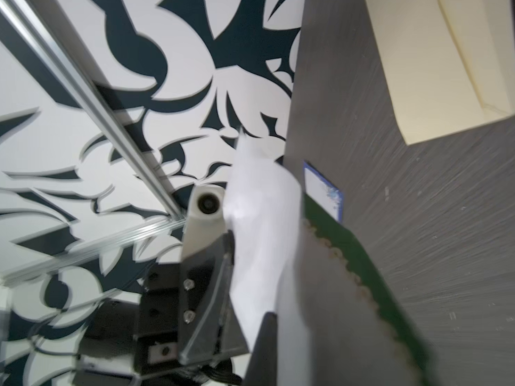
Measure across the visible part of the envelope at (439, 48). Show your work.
Actual size ≈ 12.6 cm
Edges: (382, 63), (514, 30)
Apparent size = √((514 - 382)² + (63 - 30)²) = 136 px
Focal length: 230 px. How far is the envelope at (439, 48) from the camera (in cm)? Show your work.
Depth = focal length × actual size / apparent size = 230 × 12.6 / 136 = 21.3 cm
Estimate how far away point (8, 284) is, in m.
0.694
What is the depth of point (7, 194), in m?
0.506
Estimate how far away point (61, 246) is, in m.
0.702
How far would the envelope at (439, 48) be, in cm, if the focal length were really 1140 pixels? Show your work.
Depth = focal length × actual size / apparent size = 1140 × 12.6 / 136 = 105.6 cm
